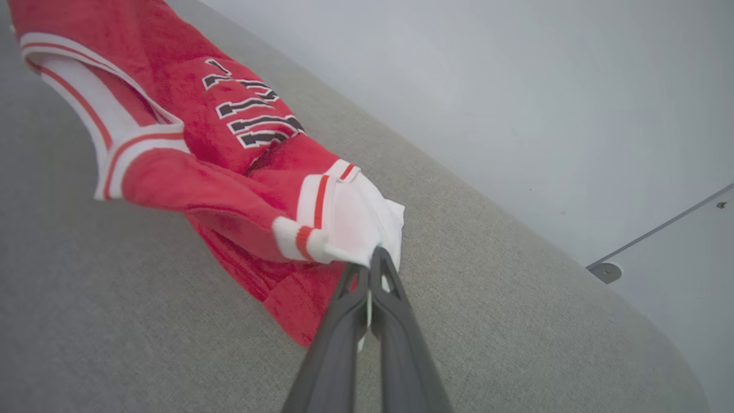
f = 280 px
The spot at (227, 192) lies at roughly 12cm from the camera.
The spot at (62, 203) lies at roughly 20cm from the camera.
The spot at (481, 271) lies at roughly 27cm from the camera.
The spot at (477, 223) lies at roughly 31cm from the camera.
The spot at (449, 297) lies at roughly 24cm from the camera.
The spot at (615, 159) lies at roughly 38cm from the camera.
